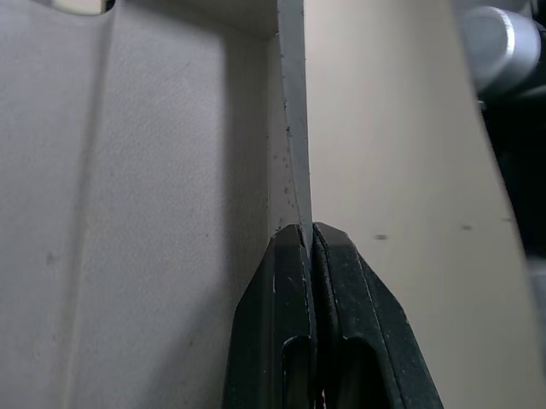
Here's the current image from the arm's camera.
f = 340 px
(1) distance from camera to the point at column 81, row 131 (m)? Tell me briefly.
Solution: 0.115 m, roughly.
(2) Compute the depth of the point at column 90, row 309 in camera coordinates. Report lengths in m. Answer in a sentence.
Solution: I'd estimate 0.100 m.
(3) How far away from the viewer does the point at column 84, row 345 sit (m)? Tell me briefly.
Solution: Close to 0.097 m.
(4) Need depth of the point at column 57, row 179 from the camera. Report lengths in m. Tell me briefly.
Solution: Close to 0.109 m.
